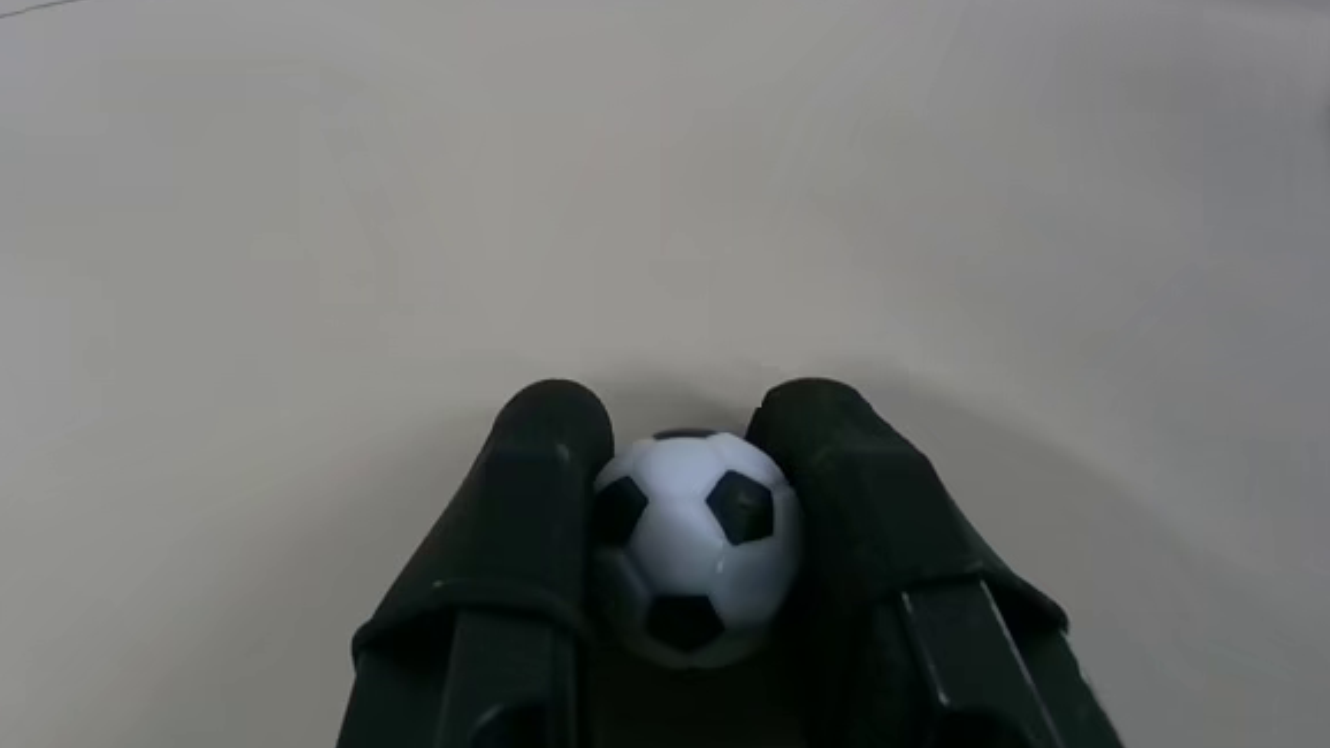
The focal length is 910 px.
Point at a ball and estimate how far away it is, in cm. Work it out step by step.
Pixel: (696, 544)
Endpoints: (698, 431), (698, 668)
Span in pixels = 668 - 431 = 237 px
Real span ≈ 2.0 cm
Distance = focal length × real span / span in pixels = 910 × 2.0 / 237 = 7.7 cm
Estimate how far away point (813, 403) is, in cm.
8.3
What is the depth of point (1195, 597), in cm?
8.3
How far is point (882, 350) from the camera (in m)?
0.10
